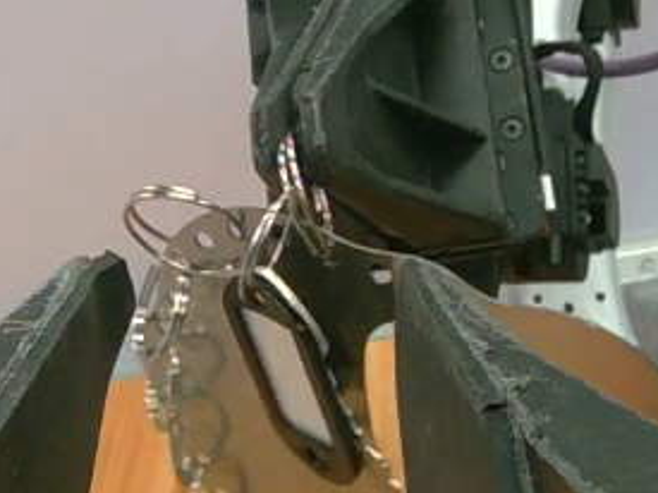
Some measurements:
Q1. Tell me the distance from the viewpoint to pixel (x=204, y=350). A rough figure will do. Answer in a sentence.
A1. Measured from the camera, pixel (x=204, y=350) is 18 centimeters away.

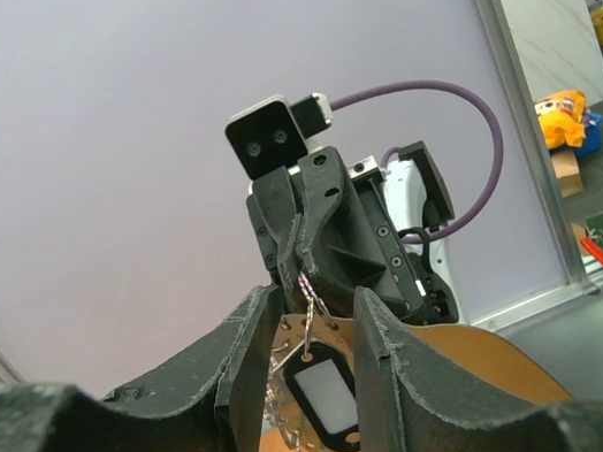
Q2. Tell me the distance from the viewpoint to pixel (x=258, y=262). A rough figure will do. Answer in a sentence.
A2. Measured from the camera, pixel (x=258, y=262) is 86 centimeters away.

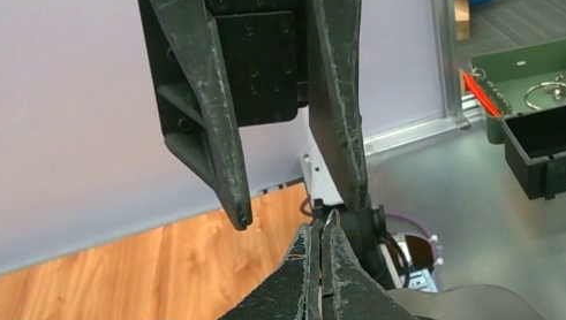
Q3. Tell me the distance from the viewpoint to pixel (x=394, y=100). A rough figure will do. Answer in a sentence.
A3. Measured from the camera, pixel (x=394, y=100) is 89 centimeters away.

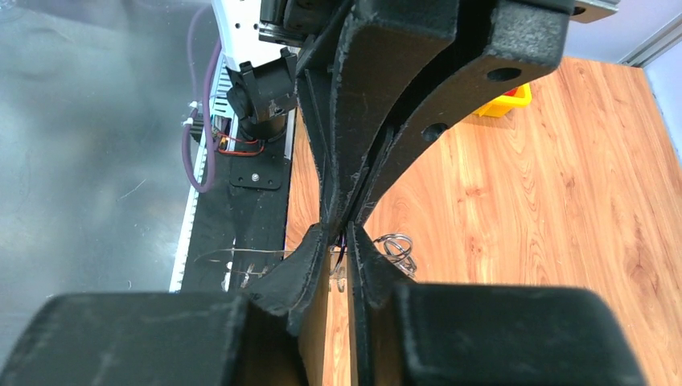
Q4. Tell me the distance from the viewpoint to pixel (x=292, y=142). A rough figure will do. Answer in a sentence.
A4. Measured from the camera, pixel (x=292, y=142) is 52 centimeters away.

